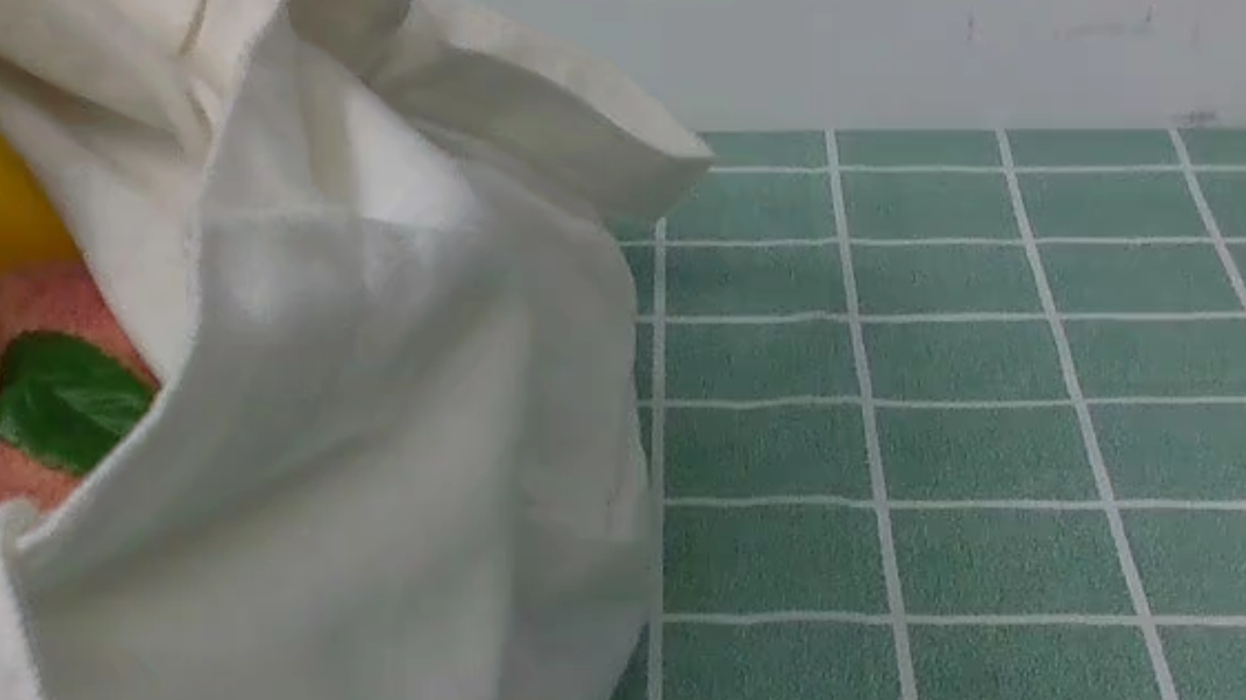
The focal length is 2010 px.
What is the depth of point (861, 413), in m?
0.470
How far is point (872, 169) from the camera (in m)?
0.569
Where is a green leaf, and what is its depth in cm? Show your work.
Location: (69, 402)
Edges: (22, 448), (98, 351)
Span in the image = √((98 - 22)² + (448 - 351)²) = 123 px
Real span ≈ 2.2 cm
Depth = focal length · real span / span in the image = 2010 · 2.2 / 123 = 36.0 cm
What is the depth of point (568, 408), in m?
0.346
